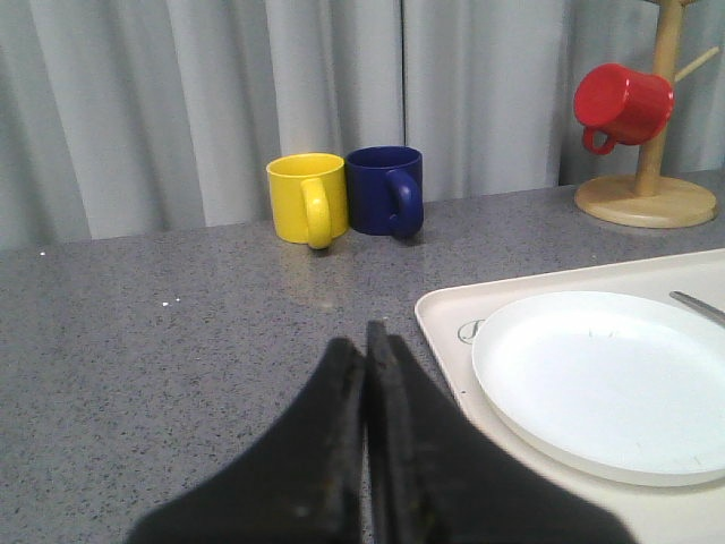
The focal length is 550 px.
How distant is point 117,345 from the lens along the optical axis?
466 mm

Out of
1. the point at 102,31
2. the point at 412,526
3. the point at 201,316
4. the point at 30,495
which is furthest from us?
the point at 102,31

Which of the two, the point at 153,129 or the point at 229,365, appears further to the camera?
the point at 153,129

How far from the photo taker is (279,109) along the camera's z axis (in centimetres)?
64.9

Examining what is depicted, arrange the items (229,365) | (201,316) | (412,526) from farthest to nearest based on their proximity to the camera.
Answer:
1. (201,316)
2. (229,365)
3. (412,526)

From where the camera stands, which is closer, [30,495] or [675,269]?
[30,495]

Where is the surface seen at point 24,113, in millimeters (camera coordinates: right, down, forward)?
(-389, -153, 643)

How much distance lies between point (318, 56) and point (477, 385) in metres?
0.424

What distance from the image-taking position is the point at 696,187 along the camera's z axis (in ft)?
2.171

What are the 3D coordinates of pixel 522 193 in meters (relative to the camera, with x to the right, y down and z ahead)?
(0.206, -0.069, 0.721)

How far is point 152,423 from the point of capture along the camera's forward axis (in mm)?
377

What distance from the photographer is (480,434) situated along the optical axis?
76 mm

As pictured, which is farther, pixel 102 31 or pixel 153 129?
pixel 153 129

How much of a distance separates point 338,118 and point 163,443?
446 millimetres

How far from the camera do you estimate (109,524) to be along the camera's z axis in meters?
0.307

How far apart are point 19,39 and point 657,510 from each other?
0.712 metres

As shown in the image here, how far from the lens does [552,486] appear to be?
6.3cm

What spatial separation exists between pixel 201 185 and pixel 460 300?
1.167 feet

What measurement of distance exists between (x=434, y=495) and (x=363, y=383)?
0.041m

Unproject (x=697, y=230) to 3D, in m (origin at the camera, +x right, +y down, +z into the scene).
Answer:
(0.349, -0.017, 0.585)

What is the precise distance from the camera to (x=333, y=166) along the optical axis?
0.645m

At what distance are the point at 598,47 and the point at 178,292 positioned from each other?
1.854 feet

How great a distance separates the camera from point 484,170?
72.3 cm
